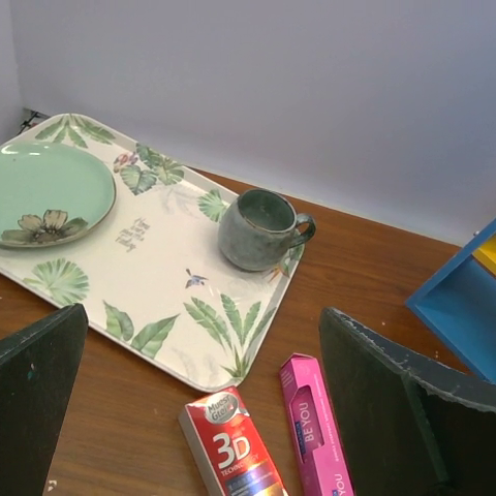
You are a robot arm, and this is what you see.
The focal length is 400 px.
To make the centring error on the pink carton at [323, 470] worse, should the camera be rotated left or right?
Answer:
Left
For the longest reach from an image edge to the pink carton at [323, 470], should the arm enter from the right or left edge?
Answer:
Left
